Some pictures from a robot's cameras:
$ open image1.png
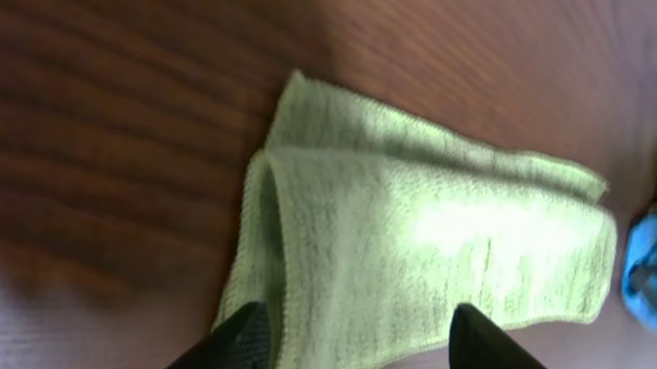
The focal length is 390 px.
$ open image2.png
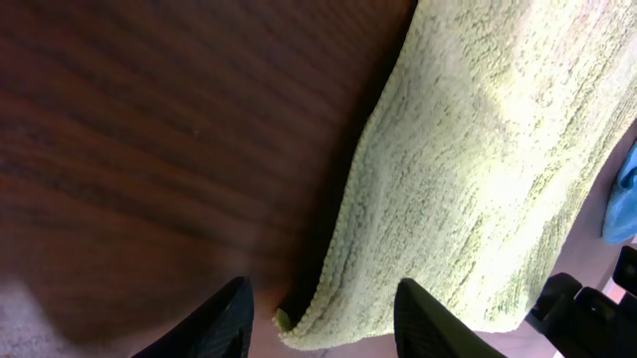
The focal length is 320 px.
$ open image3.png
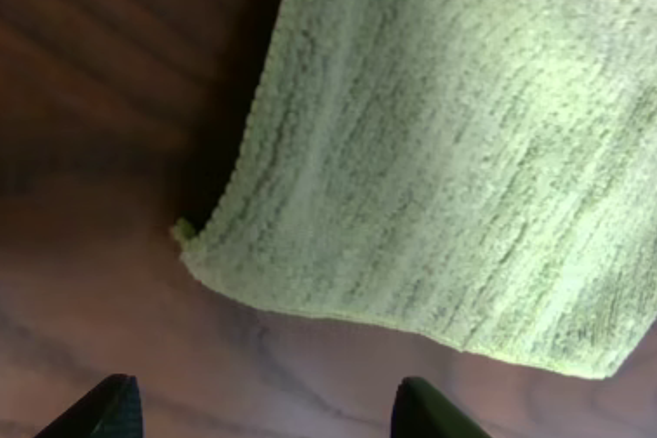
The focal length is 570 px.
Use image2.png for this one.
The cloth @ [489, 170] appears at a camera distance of 0.17 m.
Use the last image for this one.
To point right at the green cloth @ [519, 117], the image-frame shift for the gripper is up.
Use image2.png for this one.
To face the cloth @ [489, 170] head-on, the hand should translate 0.09 m to the right and 0.00 m up.
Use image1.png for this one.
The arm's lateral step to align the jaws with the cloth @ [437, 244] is 0.04 m to the right.
